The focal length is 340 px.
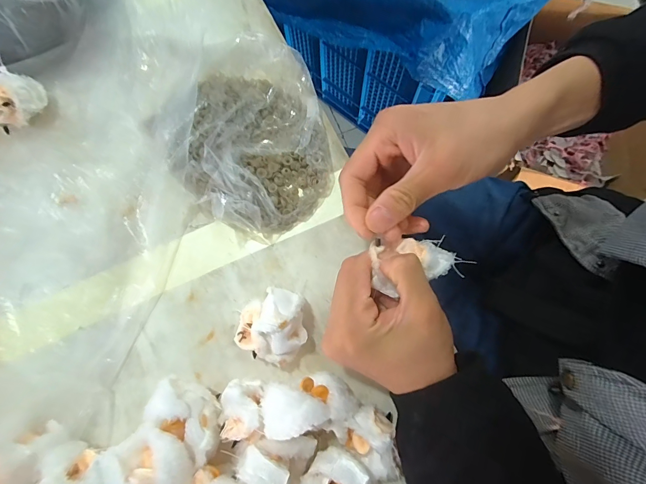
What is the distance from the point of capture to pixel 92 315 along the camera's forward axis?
31.1cm

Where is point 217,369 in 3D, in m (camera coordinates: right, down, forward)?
(-0.091, 0.110, 0.294)

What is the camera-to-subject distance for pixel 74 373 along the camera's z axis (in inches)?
11.79

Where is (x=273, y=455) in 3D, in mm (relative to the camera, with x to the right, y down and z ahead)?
(-35, 151, 240)

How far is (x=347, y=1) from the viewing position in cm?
72.4

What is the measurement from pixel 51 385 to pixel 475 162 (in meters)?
0.385

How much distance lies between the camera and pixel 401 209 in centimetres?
22.7

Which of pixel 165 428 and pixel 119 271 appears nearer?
pixel 165 428

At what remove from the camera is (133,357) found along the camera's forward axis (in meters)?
0.302

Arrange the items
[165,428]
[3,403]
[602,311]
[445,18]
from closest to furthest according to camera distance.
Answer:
[165,428] < [3,403] < [602,311] < [445,18]

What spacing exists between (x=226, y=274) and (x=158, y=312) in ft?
0.228

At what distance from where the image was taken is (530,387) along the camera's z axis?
0.364 meters

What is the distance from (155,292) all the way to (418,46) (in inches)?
25.88

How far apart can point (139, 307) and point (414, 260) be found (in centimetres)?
24.7

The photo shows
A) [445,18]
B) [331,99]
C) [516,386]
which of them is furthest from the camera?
[331,99]

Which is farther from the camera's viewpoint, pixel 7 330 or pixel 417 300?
pixel 7 330

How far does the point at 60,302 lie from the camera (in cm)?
31.7

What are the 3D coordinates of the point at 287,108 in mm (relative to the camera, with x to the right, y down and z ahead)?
(-35, -134, 343)

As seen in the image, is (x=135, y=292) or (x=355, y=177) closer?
(x=355, y=177)

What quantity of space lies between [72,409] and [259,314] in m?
0.183

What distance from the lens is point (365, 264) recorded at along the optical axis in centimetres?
23.5

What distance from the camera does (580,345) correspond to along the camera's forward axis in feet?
1.092

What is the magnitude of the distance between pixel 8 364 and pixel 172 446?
19.0 cm
